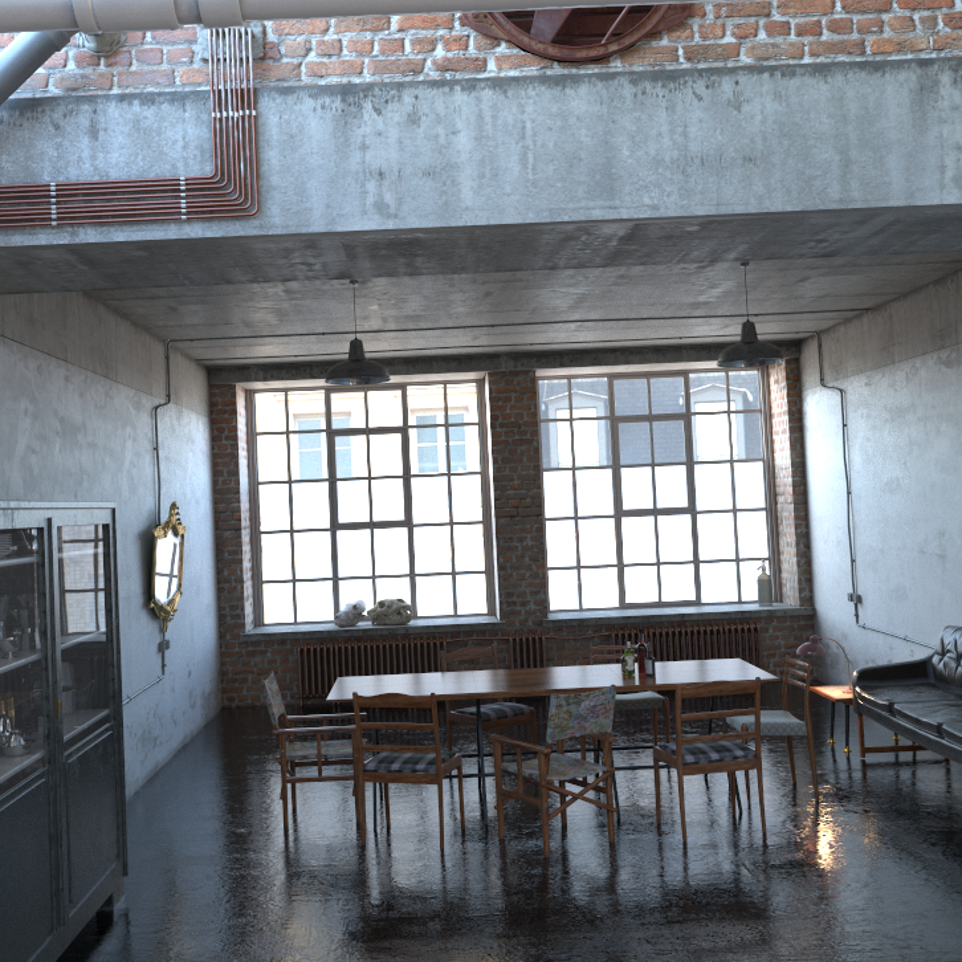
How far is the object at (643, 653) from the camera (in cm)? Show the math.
Edge pixels: (642, 629), (642, 672)
Real size ≈ 31.5 cm
Size in pixels = 672 - 629 = 43 px
Focal length ≈ 1180 px
Distance = focal length × real size / size in pixels = 1180 × 31.5 / 43 = 864.4 cm
